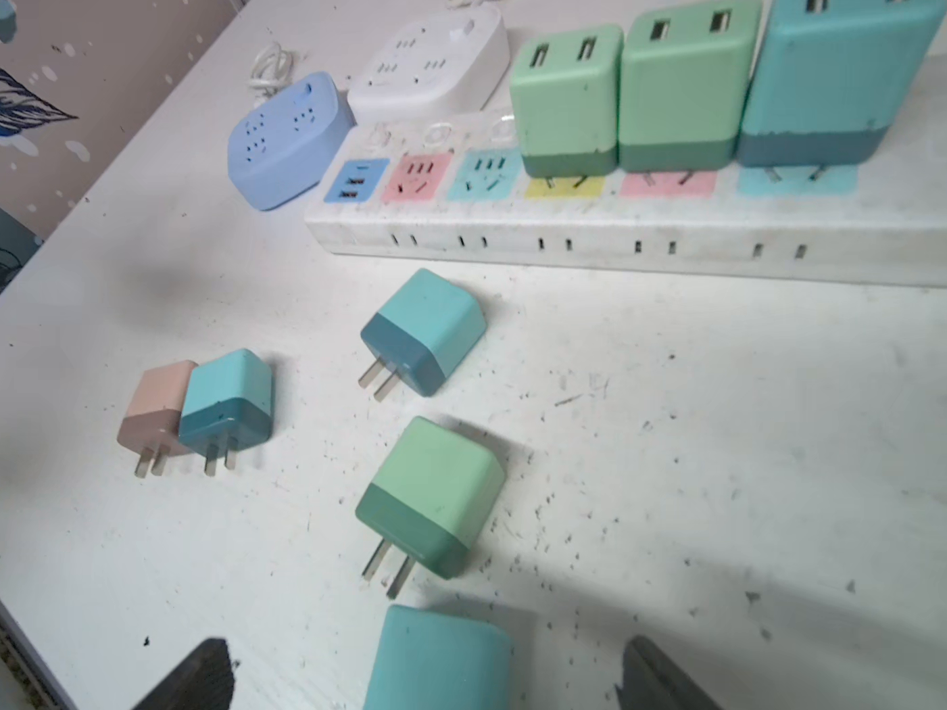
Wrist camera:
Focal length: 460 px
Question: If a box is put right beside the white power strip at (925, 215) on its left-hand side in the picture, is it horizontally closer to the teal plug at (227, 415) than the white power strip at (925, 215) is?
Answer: Yes.

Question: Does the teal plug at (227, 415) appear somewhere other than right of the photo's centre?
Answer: Yes.

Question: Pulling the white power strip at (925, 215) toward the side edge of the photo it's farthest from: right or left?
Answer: Left.

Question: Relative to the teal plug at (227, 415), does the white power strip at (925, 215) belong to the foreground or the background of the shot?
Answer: The foreground.

